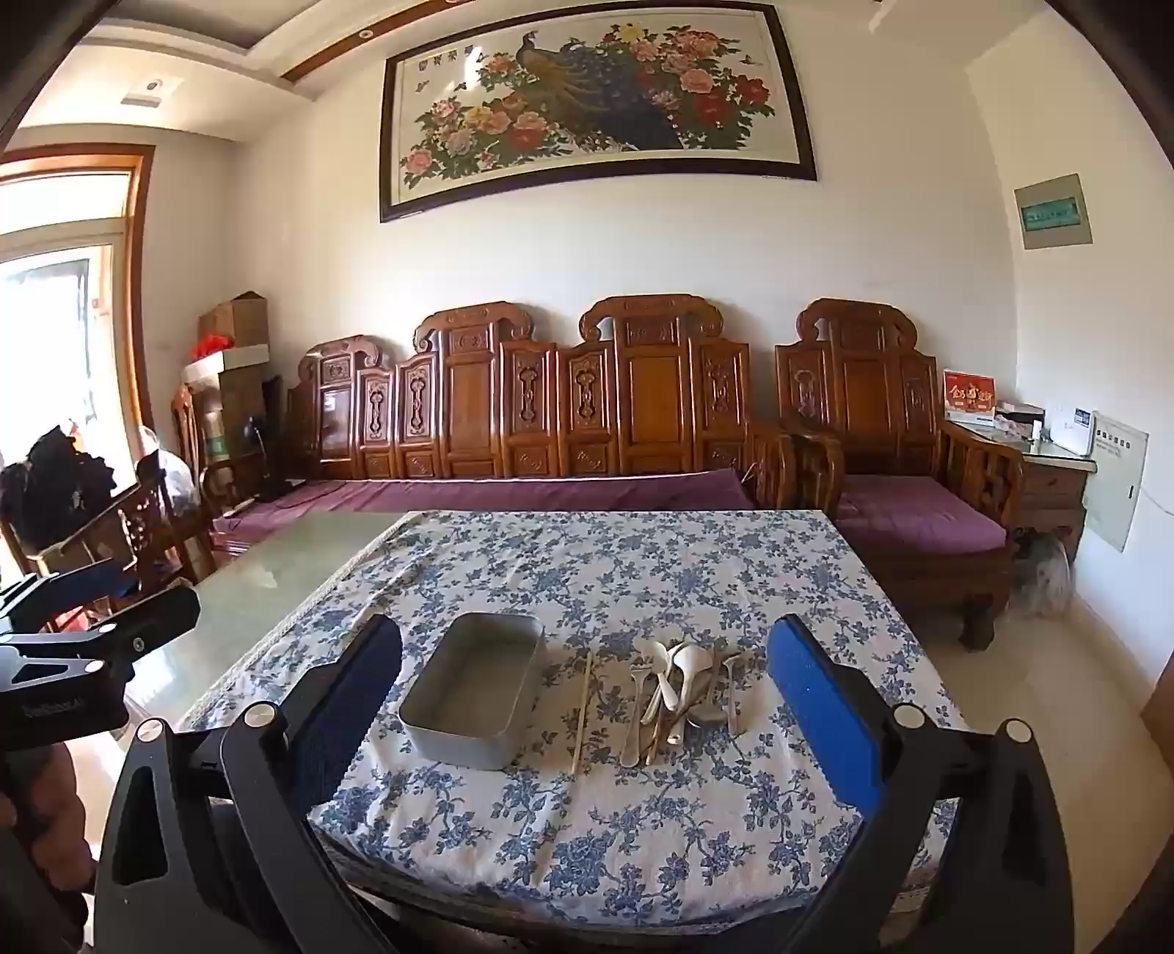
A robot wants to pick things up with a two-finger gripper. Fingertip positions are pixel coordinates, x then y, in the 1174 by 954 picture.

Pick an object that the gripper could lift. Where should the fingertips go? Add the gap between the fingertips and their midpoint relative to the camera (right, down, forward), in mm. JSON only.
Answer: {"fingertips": [[646, 674], [710, 683]], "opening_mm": 78, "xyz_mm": [110, 217, 494]}

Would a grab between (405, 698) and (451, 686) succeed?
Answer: Yes

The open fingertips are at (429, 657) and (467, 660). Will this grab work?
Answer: Yes

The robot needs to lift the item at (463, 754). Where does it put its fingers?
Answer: [[391, 716], [444, 704]]

